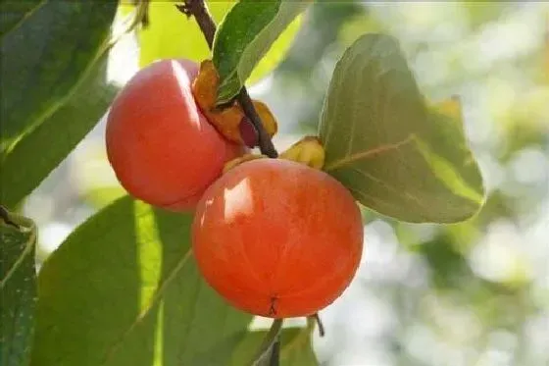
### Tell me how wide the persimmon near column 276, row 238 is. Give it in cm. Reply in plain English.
Maybe 6.7 centimeters.

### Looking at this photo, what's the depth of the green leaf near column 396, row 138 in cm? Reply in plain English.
Maybe 67.3 centimeters.

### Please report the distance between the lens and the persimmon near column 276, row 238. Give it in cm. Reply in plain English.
The depth is 63.9 centimeters.

